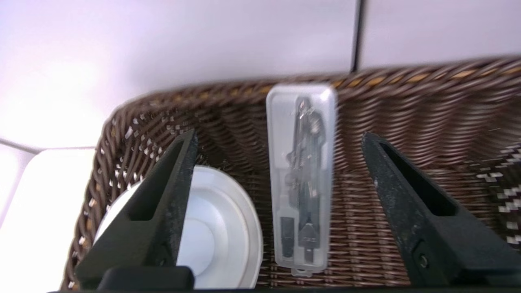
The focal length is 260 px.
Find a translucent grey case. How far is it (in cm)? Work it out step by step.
Position in the image: (301, 179)
Endpoints: (270, 181), (332, 178)
Apparent span = sqrt((332 - 270)**2 + (181 - 178)**2) = 62 px
Physical span ~ 3.4 cm
Distance = focal length * physical span / apparent span = 260 * 3.4 / 62 = 14.3 cm
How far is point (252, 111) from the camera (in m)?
0.170
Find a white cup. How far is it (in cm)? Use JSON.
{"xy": [228, 228], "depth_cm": 18.7}
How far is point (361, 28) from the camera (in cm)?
12.3
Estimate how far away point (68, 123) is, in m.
0.256
